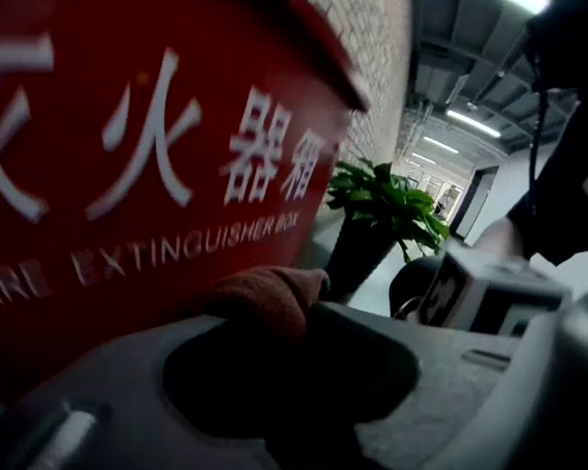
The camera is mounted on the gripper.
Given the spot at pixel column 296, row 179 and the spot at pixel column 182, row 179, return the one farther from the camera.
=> The spot at pixel column 296, row 179
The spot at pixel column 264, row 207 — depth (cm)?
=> 13.9 cm
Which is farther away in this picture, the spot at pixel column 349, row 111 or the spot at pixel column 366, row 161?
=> The spot at pixel column 366, row 161
